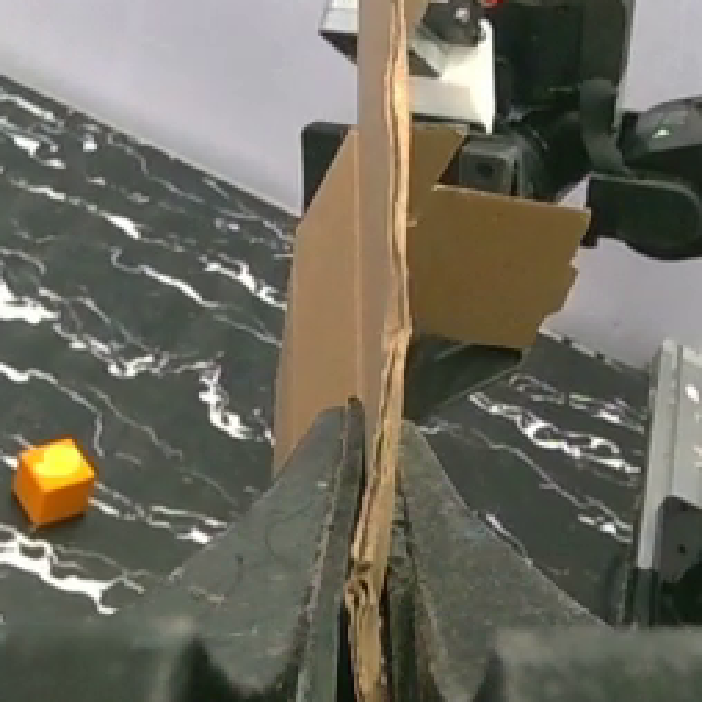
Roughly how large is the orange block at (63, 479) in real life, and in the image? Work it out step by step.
Physical span ≈ 4.2 cm
Opposite edges: (15, 496), (93, 469)
Span in the image = √((93 − 15)² + (496 − 469)²) = 83 px
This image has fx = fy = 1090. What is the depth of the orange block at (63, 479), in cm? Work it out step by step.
Depth = focal length × physical span ÷ span in the image = 1090 × 4.2 ÷ 83 = 55.2 cm
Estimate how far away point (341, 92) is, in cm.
85.6
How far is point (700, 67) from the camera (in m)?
0.770
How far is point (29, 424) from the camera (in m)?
0.600
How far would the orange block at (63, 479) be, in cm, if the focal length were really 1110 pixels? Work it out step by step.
Depth = focal length × physical span ÷ span in the image = 1110 × 4.2 ÷ 83 = 56.2 cm
